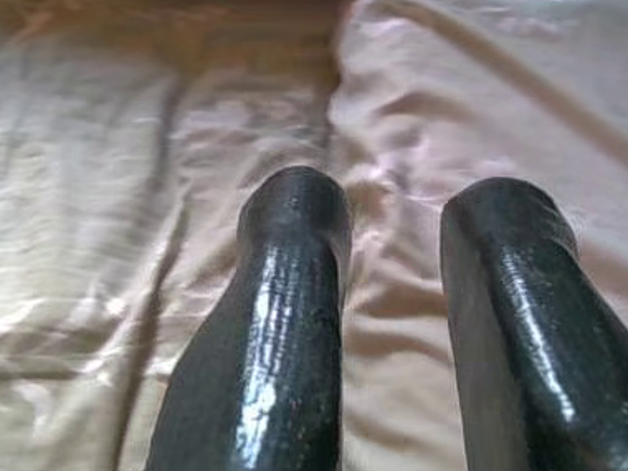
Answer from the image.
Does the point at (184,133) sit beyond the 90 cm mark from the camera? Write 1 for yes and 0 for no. 0
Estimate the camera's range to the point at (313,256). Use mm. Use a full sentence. In camera coordinates, the point at (313,256) has a depth of 78 mm.
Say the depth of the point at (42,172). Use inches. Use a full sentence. From where the picture was taken, the point at (42,172) is about 20 in away.
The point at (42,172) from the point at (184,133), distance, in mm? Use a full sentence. Measured point to point, the point at (42,172) and the point at (184,133) are 114 mm apart.
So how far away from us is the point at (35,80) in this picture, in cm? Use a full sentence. From where the picture was taken, the point at (35,80) is about 57 cm away.
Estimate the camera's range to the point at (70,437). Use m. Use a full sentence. The z-distance from the camera to the point at (70,437) is 0.40 m.
